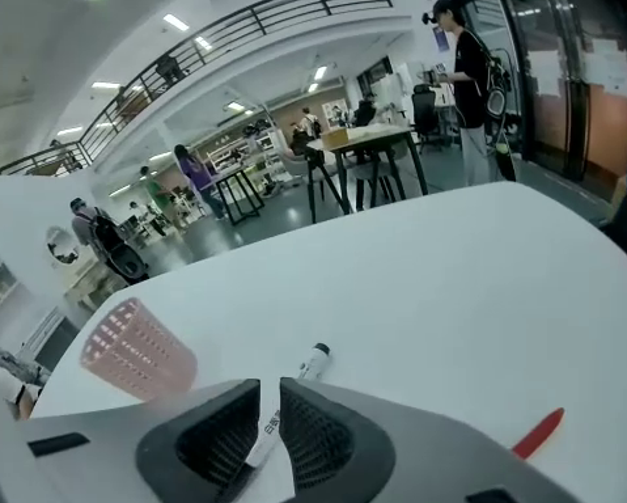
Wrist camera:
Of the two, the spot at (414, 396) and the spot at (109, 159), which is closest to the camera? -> That's the spot at (414, 396).
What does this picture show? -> A gripper is over a white table with a pink perforated container, a white marker with a dark cap and a red object, while people stand and work in a large indoor space behind it.
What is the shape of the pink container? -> It is a round, cup-like container with holes in its sides.
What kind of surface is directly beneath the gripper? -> A plain white tabletop
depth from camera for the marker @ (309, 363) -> Maybe 152 millimetres.
